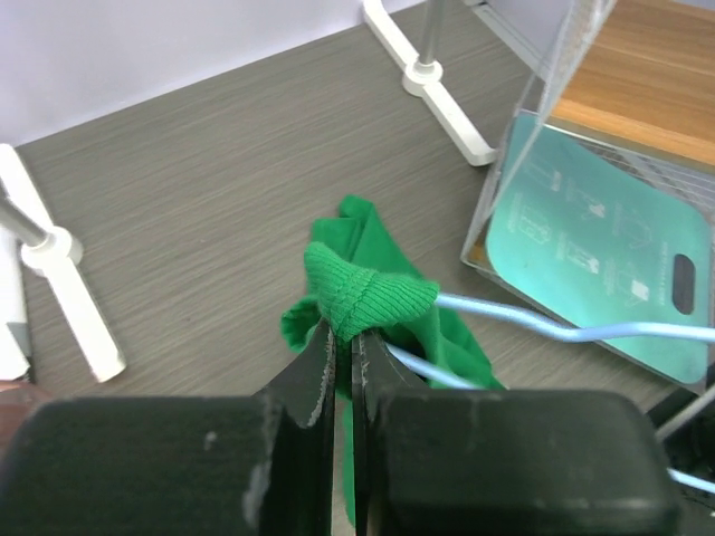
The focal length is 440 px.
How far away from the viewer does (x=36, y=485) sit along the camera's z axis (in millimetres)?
29

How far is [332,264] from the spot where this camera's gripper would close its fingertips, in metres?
0.021

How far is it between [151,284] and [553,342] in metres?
0.484

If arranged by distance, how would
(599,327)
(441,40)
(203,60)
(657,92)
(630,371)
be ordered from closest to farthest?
1. (657,92)
2. (599,327)
3. (630,371)
4. (203,60)
5. (441,40)

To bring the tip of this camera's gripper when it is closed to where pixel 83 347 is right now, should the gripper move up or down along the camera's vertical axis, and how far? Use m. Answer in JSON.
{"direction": "down", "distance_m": 0.065}

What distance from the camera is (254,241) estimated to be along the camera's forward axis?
0.556 meters

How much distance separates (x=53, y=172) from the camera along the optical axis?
23.21 inches

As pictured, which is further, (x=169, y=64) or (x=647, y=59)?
(x=169, y=64)

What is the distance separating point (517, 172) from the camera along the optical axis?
498 mm

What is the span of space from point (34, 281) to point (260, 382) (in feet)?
1.000

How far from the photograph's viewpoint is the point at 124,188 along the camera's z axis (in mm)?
583

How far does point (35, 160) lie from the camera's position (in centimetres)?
59.7

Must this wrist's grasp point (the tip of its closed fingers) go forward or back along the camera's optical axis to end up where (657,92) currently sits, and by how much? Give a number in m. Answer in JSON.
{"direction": "forward", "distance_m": 0.193}

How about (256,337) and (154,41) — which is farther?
(154,41)

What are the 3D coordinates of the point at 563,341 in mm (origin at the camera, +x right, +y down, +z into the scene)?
(239, 83, 509)

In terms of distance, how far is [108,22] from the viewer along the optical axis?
54.8 centimetres

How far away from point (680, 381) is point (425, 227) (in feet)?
1.100

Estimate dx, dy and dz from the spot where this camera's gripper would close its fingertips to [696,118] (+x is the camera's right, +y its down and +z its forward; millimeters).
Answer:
(261, -134, 181)

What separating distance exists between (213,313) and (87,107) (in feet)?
1.221

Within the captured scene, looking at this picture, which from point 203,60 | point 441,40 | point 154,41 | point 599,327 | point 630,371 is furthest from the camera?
point 441,40

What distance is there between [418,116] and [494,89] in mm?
139

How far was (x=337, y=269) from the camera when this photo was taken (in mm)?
145

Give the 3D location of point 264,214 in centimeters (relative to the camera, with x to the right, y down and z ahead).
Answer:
(-12.3, -7.2, 57.3)

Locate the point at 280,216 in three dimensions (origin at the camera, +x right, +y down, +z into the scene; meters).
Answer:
(-0.101, -0.071, 0.573)

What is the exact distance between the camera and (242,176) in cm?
59.8

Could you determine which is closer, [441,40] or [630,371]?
[630,371]

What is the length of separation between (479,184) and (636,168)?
206mm
